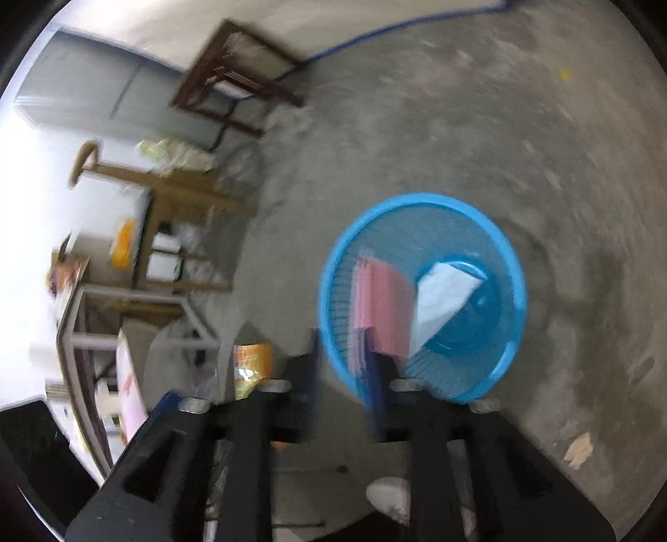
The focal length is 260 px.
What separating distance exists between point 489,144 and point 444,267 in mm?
289

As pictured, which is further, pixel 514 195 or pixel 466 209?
pixel 514 195

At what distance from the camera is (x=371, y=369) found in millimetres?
92

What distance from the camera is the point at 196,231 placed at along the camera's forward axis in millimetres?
1198

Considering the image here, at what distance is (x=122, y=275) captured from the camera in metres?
1.189

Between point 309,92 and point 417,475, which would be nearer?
point 417,475

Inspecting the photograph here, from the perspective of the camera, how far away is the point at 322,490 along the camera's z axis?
59.2 cm

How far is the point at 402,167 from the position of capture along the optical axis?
544mm

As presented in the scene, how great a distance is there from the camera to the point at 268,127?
963 mm

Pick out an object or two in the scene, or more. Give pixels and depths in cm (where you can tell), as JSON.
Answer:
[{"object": "pink sheet", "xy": [383, 300]}, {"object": "blue mesh bin", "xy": [421, 209]}, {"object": "white paper", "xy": [442, 300], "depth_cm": 41.4}]

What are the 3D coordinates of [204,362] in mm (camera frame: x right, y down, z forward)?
(-670, 417, 1068)

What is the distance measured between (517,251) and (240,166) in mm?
1154

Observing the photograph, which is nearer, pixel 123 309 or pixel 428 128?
pixel 428 128

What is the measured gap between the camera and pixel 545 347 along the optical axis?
328 mm

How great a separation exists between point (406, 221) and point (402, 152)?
30.0 cm

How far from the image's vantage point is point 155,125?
94.8cm

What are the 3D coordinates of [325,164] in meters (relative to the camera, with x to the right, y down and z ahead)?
(-0.049, -0.329, 0.704)

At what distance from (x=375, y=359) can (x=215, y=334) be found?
1.150 metres
